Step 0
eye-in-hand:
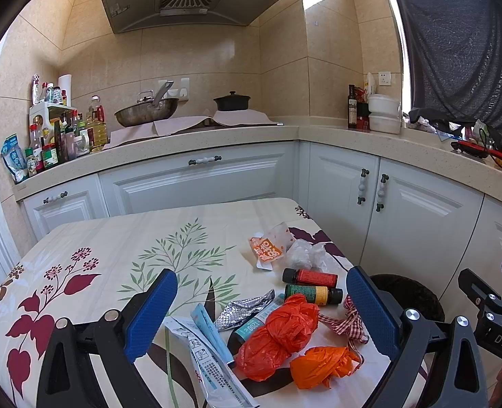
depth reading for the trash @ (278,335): 16 centimeters
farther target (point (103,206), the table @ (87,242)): Point (103,206)
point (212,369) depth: 13 centimeters
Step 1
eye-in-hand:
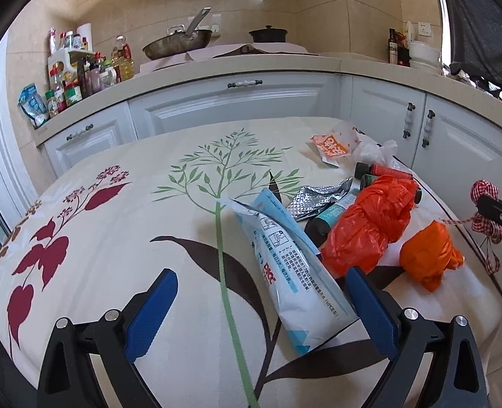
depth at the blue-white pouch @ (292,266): 11 centimeters
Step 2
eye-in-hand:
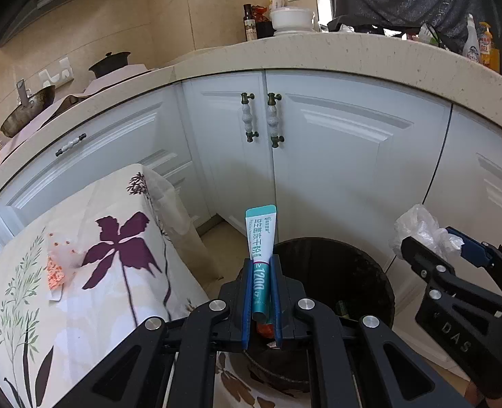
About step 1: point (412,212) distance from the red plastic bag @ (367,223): 10 centimeters
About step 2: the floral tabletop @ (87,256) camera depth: 19 centimeters
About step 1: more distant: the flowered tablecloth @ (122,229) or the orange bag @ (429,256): The flowered tablecloth
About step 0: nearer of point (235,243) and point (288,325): Point (288,325)
